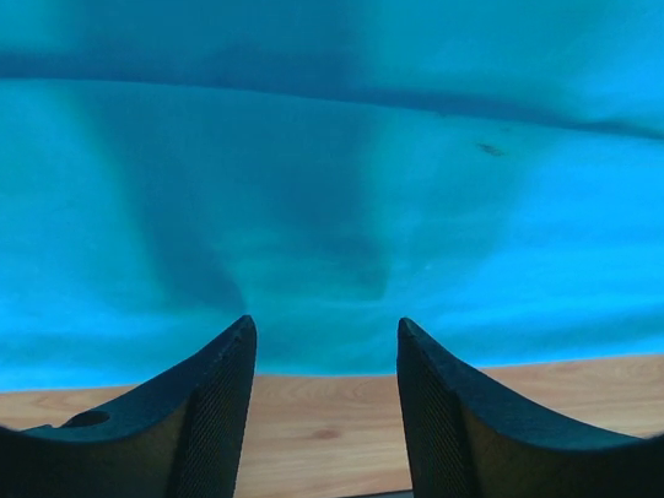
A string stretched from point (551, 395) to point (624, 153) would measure 18 centimetres.
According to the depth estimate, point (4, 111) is 9 centimetres from the camera.
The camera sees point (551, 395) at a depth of 26 centimetres.
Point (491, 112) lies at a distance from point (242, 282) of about 8 centimetres.
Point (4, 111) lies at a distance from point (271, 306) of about 9 centimetres.
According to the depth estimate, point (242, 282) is 14 centimetres from the camera.
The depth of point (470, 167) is 12 centimetres.
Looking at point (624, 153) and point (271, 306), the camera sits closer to point (624, 153).
